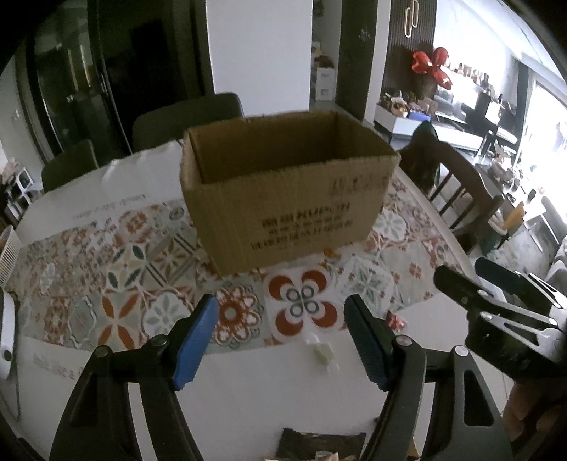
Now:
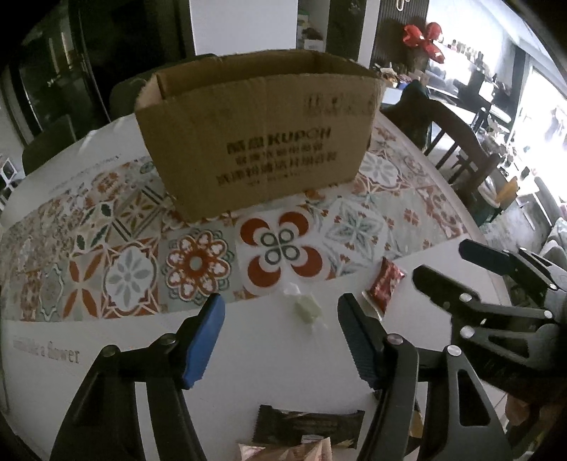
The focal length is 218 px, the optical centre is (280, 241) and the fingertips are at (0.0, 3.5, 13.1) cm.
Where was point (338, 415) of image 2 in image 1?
[345, 436]
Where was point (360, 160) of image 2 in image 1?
[373, 222]
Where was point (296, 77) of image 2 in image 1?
[324, 165]
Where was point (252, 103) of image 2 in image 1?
[286, 189]
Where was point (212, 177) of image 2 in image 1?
[247, 243]
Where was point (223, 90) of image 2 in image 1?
[262, 179]
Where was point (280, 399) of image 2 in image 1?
[300, 424]
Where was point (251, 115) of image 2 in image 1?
[285, 198]
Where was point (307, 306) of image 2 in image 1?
[324, 352]
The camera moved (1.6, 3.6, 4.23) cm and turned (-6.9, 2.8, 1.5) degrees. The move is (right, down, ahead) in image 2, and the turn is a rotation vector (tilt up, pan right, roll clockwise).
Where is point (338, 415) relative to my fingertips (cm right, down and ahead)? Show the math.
Match in image 1: (345, 436)
Lens distortion: too large to triangulate
Estimated depth ~ 13.5 cm
Right of the camera ~ 4.8 cm
Down from the camera ~ 14.5 cm
Offset = (right, down, depth) - fingertips = (4.8, 14.5, 13.5) - (0.0, 3.5, 13.1) = (4.8, 11.0, 0.4) cm
Would closing now pinch that exact spot? no
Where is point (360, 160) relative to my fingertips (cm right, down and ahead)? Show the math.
Match in image 1: (373, 222)
Lens distortion: too large to triangulate
Estimated depth ~ 24.2 cm
Right of the camera ~ 9.8 cm
Down from the camera ~ -9.9 cm
Offset = (right, down, depth) - fingertips = (9.8, -9.9, 24.2) - (0.0, 3.5, 13.1) = (9.8, -13.4, 11.1) cm
Would closing now pinch that exact spot? no
